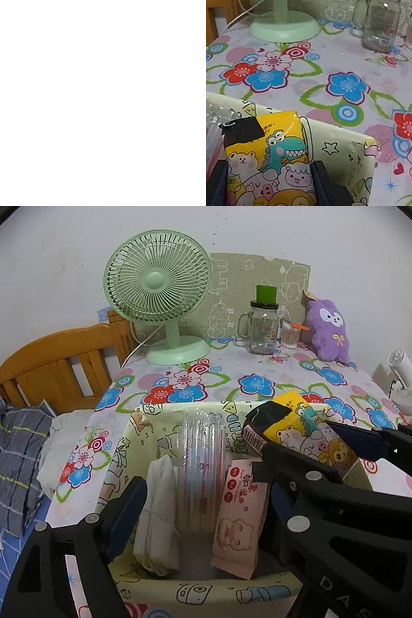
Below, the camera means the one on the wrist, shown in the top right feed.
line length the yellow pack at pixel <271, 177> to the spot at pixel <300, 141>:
0.026 metres
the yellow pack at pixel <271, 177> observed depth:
0.100 metres
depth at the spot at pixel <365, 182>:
0.131 metres
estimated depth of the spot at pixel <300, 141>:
0.116 metres
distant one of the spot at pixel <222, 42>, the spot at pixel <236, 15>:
The spot at pixel <236, 15>
